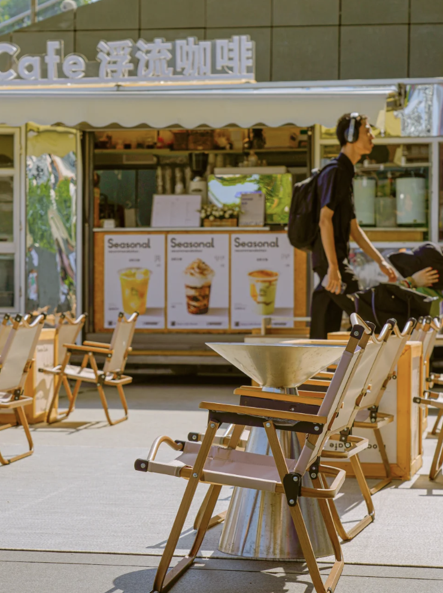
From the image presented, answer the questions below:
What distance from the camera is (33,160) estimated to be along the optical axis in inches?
449

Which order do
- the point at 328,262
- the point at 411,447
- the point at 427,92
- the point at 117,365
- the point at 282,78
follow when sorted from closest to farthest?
1. the point at 411,447
2. the point at 328,262
3. the point at 117,365
4. the point at 427,92
5. the point at 282,78

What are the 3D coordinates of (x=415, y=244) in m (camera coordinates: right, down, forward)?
(2.35, -0.63, 10.84)

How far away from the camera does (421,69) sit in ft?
41.5

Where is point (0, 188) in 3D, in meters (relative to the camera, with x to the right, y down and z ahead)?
(-2.93, -1.43, 11.81)

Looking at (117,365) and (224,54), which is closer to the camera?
(117,365)

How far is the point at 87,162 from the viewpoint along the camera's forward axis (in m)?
11.6

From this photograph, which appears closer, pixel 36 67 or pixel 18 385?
pixel 18 385

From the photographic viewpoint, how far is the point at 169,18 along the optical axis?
1317 cm

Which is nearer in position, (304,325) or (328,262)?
(328,262)

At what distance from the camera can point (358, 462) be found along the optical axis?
4301 mm

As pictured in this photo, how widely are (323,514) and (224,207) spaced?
27.7 ft

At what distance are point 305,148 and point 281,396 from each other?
887 cm

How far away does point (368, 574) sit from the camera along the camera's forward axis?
348cm

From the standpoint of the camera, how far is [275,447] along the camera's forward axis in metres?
3.17

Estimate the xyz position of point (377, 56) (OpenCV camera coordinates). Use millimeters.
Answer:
(2220, -3422, 12749)

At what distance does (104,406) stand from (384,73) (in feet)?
23.6

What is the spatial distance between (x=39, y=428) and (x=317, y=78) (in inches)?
289

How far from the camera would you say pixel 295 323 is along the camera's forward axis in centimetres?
1127

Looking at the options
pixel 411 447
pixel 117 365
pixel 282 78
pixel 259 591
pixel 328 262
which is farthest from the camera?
pixel 282 78

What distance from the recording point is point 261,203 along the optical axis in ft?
37.7

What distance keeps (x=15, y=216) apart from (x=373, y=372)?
325 inches

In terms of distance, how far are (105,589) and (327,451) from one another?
1178 mm
